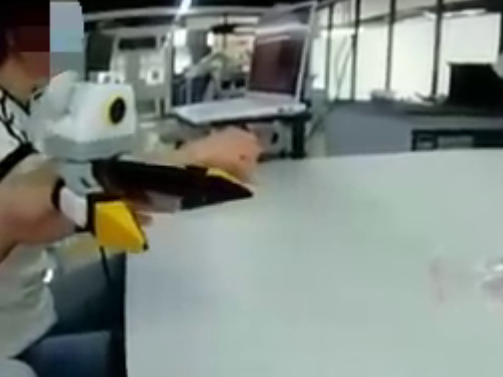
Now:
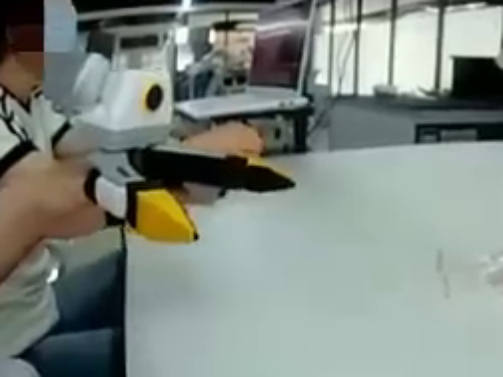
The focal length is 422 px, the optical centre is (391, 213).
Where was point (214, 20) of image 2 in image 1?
[212, 23]
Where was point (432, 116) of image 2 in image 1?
[429, 122]
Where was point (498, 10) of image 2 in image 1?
[495, 17]
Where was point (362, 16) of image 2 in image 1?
[360, 21]
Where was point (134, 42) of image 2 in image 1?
[133, 44]
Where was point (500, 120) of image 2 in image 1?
[496, 127]
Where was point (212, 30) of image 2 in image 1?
[210, 33]
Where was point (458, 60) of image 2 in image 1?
[455, 67]
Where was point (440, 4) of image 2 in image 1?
[438, 10]
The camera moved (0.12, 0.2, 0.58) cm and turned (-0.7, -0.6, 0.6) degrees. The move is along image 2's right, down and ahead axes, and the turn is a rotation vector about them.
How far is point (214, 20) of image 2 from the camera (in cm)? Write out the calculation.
Match in image 1: (212, 23)
Lens distortion: too large to triangulate
Depth ≈ 496.6 cm
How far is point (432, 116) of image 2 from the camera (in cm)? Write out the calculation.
Match in image 1: (429, 122)
Lens distortion: small
With the camera's turn undone = (429, 122) rotated by (0.7, 0.6, -0.6) degrees = (433, 116)
Parallax in x = 433 − 432 = 1 px, too small to triangulate
Depth ≈ 271.2 cm
